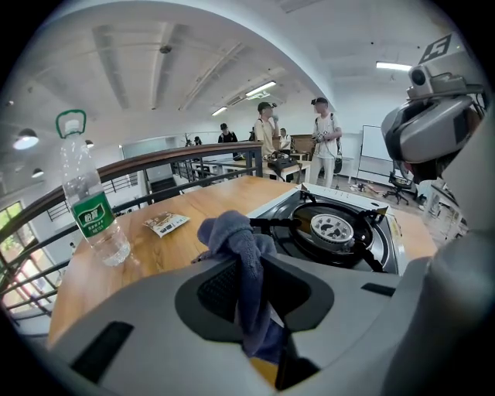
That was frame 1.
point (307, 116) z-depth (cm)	339
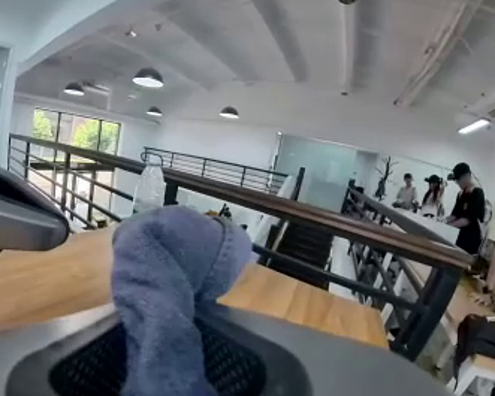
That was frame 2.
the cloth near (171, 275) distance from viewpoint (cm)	9
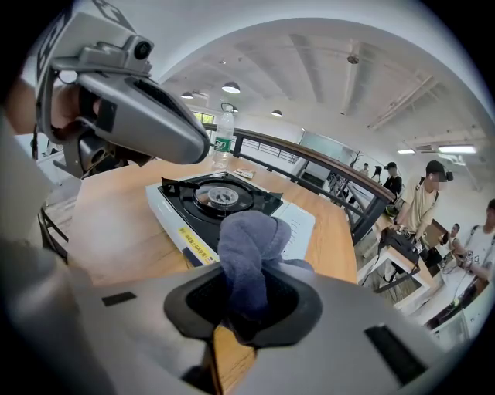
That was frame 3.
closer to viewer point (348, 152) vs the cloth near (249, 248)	cloth near (249, 248)
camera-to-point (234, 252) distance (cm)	8
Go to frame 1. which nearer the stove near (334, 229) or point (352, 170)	stove near (334, 229)
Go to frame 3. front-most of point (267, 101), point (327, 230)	point (327, 230)
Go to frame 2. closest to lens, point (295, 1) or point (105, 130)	point (295, 1)
